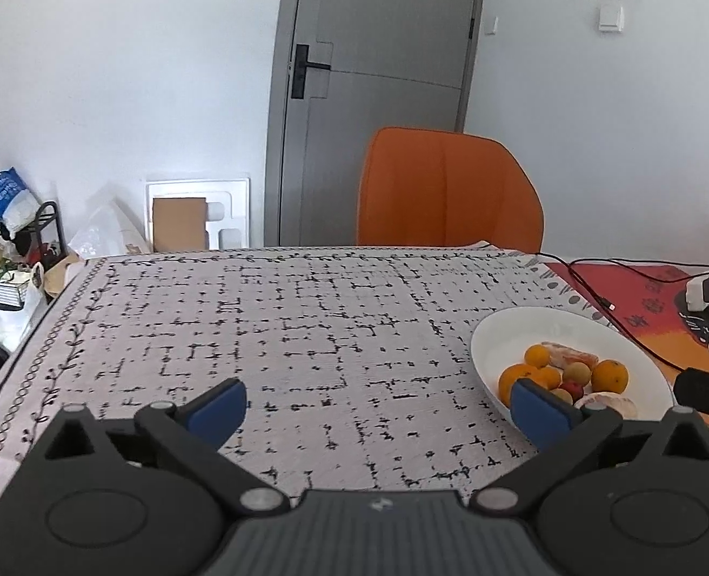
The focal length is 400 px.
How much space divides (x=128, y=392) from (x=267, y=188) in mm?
1510

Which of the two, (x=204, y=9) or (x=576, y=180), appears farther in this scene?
(x=204, y=9)

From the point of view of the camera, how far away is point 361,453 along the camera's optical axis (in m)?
0.27

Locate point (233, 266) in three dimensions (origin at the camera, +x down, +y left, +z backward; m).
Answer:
(-0.028, 0.156, -0.502)

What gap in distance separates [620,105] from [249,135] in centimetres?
139.3

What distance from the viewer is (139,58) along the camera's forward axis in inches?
50.95

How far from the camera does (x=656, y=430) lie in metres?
0.07

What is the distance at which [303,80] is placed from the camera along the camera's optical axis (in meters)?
1.50

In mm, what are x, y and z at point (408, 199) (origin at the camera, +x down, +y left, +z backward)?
(-182, -110, -811)

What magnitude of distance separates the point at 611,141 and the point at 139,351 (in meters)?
1.21

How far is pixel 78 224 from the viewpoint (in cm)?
153.4

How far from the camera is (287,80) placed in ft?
4.87

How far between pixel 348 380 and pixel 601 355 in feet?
0.87

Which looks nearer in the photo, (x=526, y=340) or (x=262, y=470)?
(x=262, y=470)

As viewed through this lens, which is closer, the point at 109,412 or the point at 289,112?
the point at 109,412

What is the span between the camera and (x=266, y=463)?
0.25 meters

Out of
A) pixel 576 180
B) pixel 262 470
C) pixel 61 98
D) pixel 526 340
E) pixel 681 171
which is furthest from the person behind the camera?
pixel 61 98

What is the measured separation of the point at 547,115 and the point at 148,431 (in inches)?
57.25

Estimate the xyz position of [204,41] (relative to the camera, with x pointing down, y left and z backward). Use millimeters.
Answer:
(-999, 629, -1335)

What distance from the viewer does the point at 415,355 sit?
0.37m

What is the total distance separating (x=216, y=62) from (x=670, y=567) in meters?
1.78

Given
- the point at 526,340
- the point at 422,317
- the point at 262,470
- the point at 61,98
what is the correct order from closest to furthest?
the point at 262,470 < the point at 526,340 < the point at 422,317 < the point at 61,98

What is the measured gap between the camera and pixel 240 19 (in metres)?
1.32
